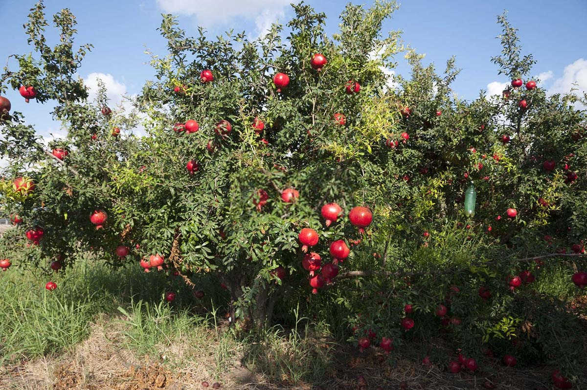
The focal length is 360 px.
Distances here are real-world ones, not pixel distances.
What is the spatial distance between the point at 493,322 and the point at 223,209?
290 cm

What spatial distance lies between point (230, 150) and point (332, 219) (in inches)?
59.5

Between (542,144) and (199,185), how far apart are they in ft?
15.7

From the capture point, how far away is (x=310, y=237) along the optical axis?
2396 millimetres

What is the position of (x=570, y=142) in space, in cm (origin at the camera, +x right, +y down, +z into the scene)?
(373, -71, 482)

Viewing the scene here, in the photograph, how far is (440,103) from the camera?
17.3 ft

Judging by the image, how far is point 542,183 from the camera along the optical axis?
15.8 feet

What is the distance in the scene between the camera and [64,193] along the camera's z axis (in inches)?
125

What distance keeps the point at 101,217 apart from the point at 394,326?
3.00m

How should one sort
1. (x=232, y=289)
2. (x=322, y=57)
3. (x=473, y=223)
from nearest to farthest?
(x=322, y=57) → (x=232, y=289) → (x=473, y=223)

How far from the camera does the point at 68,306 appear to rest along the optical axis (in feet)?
15.2

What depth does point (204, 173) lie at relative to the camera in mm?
3262

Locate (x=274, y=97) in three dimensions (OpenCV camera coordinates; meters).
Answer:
(-0.19, -0.98, 3.58)

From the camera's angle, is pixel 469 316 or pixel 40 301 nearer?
pixel 469 316

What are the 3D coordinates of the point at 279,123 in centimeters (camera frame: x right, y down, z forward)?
(-14, -73, 365)

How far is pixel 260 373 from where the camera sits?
357 centimetres

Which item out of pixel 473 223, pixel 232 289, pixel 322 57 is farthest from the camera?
pixel 473 223

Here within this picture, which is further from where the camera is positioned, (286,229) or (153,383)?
(153,383)

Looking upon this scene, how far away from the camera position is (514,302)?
11.5 feet

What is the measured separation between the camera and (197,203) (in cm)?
319

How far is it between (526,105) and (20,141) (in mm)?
6487

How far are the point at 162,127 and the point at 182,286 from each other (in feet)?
9.40

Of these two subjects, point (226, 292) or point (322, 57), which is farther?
point (226, 292)
